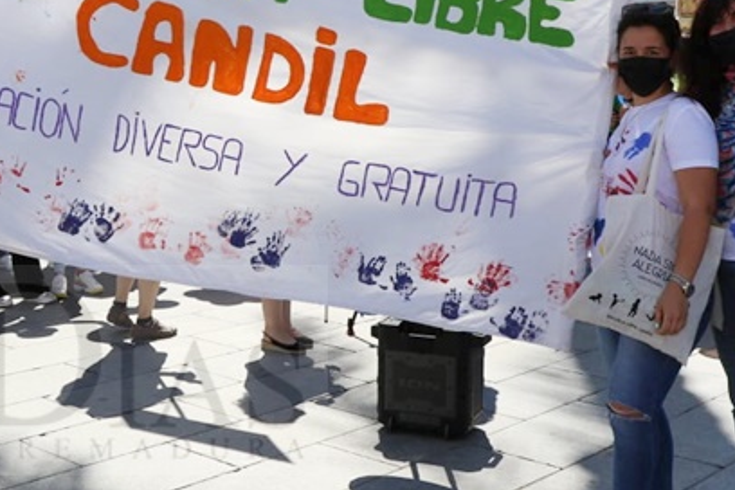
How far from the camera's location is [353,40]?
11.7 ft

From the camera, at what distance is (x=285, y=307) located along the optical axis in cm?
670

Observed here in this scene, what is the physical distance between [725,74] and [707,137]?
34cm

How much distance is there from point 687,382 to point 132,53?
12.3 feet

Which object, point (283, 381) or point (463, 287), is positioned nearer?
point (463, 287)

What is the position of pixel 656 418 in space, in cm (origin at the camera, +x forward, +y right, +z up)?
(399, 89, -54)

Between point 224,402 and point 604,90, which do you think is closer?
point 604,90

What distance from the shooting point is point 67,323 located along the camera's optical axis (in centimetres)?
738

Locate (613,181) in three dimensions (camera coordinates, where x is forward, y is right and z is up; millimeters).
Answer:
(3644, 705, 189)

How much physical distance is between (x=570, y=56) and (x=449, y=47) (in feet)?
1.15

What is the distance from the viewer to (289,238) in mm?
3551

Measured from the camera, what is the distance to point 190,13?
346cm

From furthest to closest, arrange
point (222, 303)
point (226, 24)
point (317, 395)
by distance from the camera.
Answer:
1. point (222, 303)
2. point (317, 395)
3. point (226, 24)

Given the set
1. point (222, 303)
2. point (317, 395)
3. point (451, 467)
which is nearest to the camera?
point (451, 467)

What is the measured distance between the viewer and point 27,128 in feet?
11.2

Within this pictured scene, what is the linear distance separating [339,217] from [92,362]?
3.20m

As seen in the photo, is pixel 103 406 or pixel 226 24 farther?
pixel 103 406

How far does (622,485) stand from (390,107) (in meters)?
1.33

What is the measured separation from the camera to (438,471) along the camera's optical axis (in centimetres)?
483

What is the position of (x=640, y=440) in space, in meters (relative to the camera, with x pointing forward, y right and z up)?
(3.77, 0.79, -0.57)

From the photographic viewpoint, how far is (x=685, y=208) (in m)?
3.53

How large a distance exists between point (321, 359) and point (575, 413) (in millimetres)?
1486

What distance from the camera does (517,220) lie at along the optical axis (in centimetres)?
363
